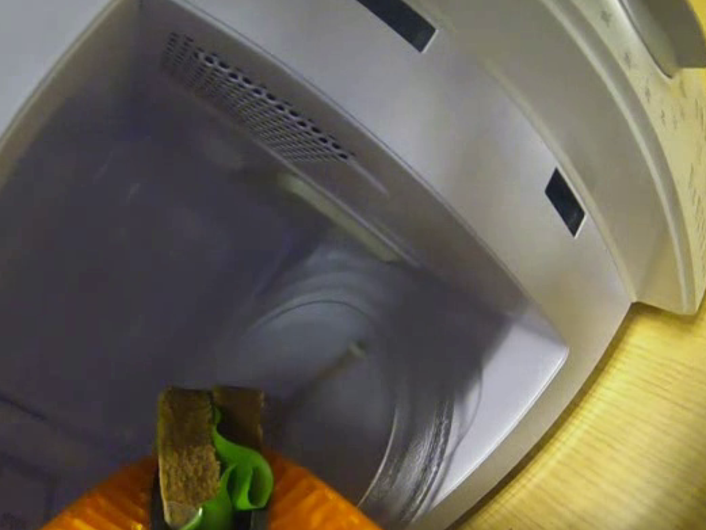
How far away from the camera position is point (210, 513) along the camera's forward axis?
3.47 inches

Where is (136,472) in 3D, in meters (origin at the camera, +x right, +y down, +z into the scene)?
(-0.056, 0.068, 0.101)

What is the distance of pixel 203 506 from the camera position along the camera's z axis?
0.290 ft

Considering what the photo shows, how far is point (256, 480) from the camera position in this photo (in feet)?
0.33

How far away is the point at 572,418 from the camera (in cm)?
16.5

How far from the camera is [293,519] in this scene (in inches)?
3.62

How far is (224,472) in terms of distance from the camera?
0.320ft

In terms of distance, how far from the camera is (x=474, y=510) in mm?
164

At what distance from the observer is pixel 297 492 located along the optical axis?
4.13 inches

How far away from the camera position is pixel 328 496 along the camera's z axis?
104 millimetres
